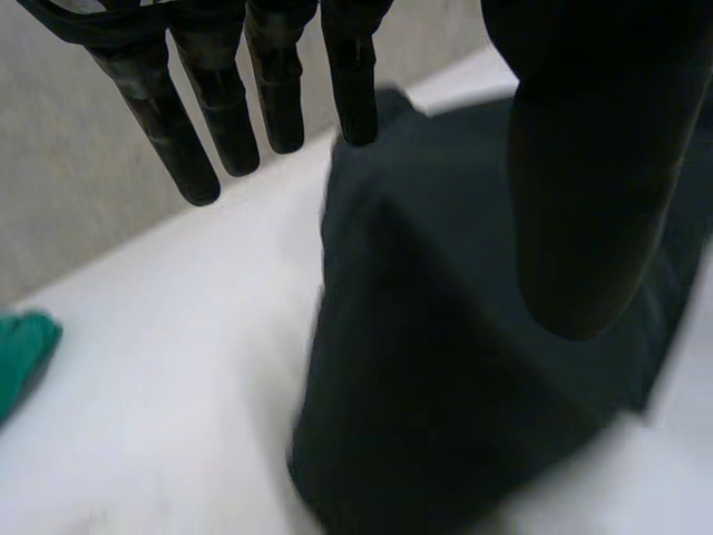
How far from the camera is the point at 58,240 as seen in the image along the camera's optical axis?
2.227ft

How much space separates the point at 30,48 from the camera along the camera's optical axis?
590 millimetres

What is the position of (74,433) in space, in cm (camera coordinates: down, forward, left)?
(11.4, 30.5, 20.0)

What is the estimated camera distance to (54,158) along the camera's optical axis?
2.104 feet

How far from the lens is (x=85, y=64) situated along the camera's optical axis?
620 mm

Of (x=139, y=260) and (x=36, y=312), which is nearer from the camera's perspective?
(x=36, y=312)

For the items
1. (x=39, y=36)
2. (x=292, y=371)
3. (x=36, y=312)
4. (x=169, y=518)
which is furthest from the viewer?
(x=39, y=36)

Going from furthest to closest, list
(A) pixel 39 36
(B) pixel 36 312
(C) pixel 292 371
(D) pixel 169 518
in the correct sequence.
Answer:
(A) pixel 39 36
(B) pixel 36 312
(C) pixel 292 371
(D) pixel 169 518

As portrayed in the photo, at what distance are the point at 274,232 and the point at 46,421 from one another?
0.257 metres

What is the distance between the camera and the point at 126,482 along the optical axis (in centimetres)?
24.7

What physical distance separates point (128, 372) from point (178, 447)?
4.84 inches

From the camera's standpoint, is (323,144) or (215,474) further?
(323,144)

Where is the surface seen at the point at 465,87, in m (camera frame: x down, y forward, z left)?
(-0.280, 0.663, -0.164)

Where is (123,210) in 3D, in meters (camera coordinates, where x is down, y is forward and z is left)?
(-0.099, 0.703, 0.379)

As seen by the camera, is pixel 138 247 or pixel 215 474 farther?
pixel 138 247

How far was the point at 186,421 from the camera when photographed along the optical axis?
269 mm

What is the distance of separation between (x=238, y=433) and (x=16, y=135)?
2.054 feet

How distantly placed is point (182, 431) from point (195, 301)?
163mm

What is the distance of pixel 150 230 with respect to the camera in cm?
72.3

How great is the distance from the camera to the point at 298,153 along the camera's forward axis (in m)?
0.742

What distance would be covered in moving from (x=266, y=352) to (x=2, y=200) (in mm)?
590

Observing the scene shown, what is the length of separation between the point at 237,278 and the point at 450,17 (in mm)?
702

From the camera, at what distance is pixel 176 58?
662 millimetres
